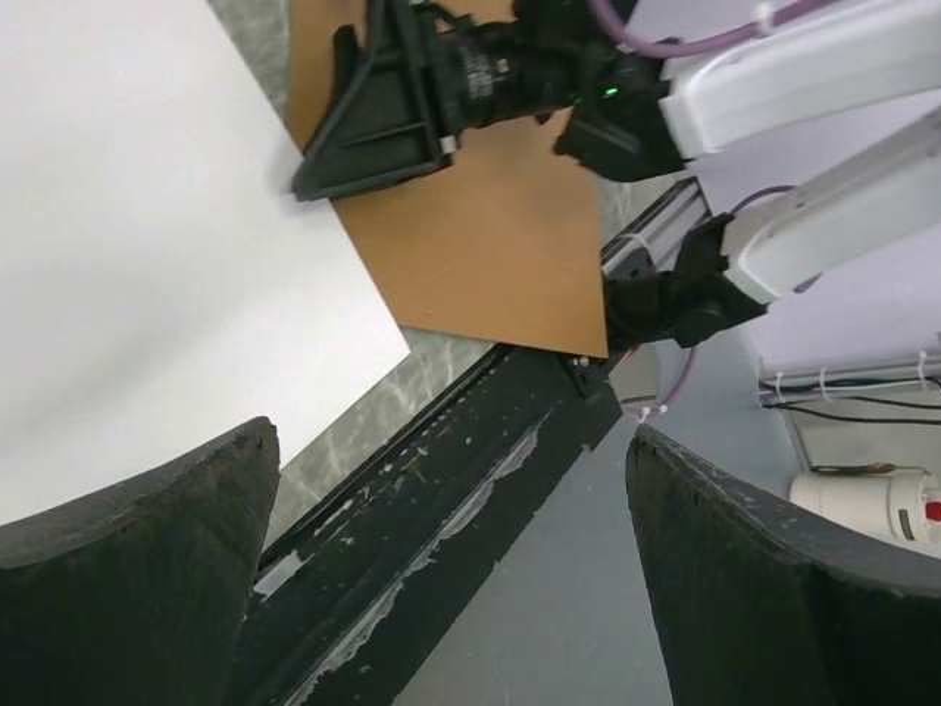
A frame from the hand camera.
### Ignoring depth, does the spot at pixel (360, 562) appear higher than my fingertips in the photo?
no

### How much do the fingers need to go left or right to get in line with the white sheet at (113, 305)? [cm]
17.6 centimetres left

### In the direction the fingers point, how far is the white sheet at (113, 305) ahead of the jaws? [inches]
about 5.3 inches

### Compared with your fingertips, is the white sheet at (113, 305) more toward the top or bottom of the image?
top

